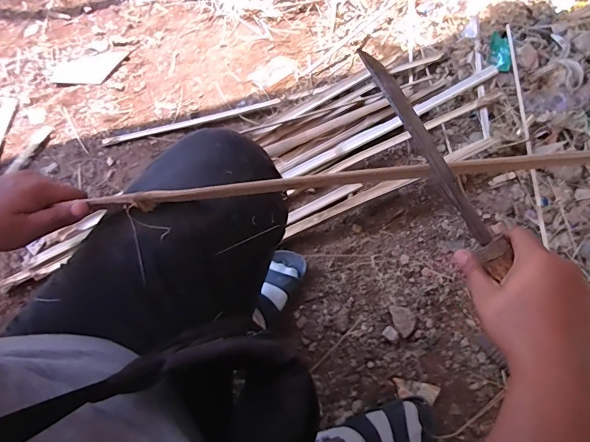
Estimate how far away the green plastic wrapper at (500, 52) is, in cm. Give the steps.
Opposite edges: (499, 32), (499, 72)
Physical span ~ 10.3 cm
Span in pixels = 72 - 32 = 40 px
Focal length ~ 390 px
Depth = focal length * physical span / span in pixels = 390 * 10.3 / 40 = 100.4 cm
